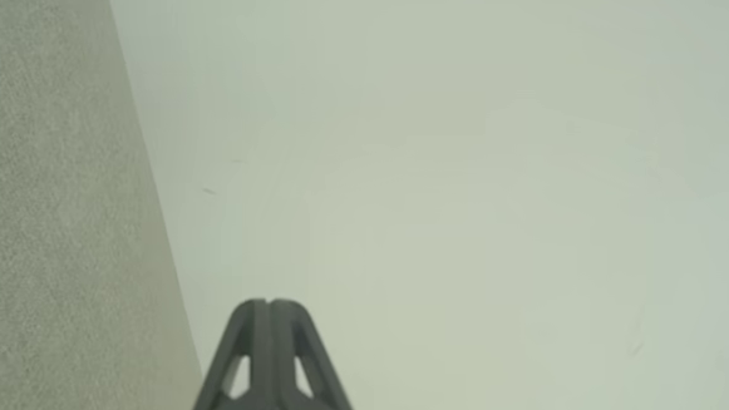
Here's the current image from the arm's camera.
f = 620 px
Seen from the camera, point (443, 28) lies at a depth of 53.1 cm.
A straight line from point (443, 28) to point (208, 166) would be 22.8 cm long.
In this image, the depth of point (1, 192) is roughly 21.8 cm.
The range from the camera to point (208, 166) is 55.8 cm.
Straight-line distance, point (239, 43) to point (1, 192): 33.9 cm.
